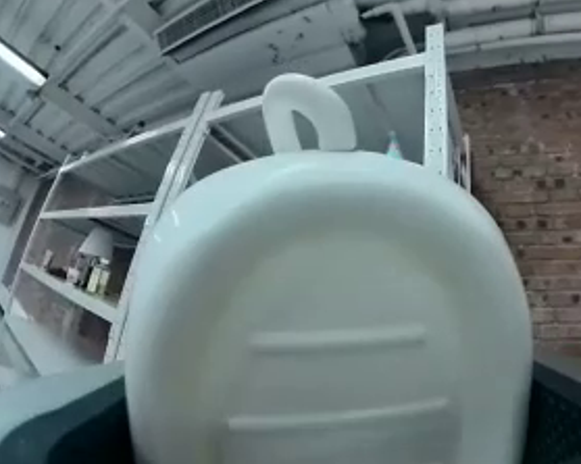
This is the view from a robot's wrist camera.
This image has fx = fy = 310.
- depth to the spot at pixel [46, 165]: 475 cm
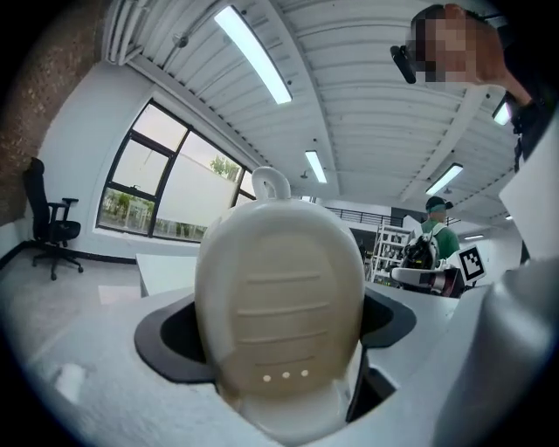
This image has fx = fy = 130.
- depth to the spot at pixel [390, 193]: 293 cm
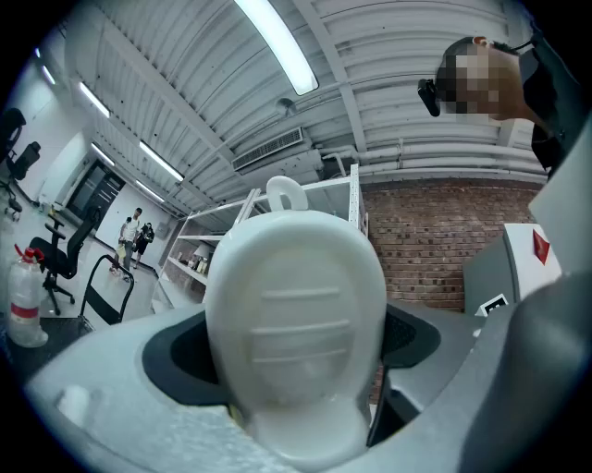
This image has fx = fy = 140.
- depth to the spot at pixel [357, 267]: 8 cm
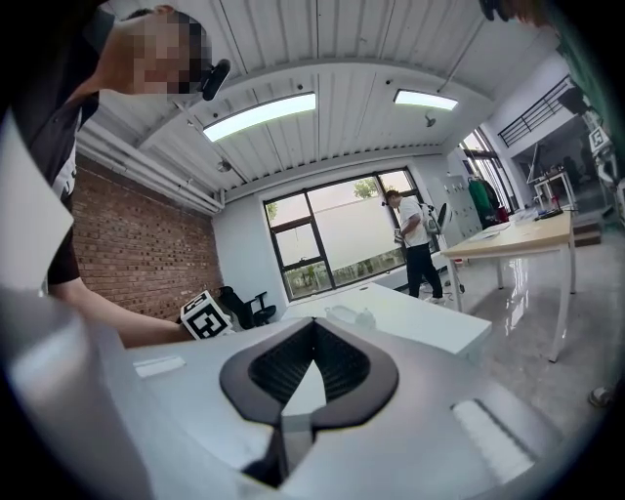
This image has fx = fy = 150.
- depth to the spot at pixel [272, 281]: 251 cm
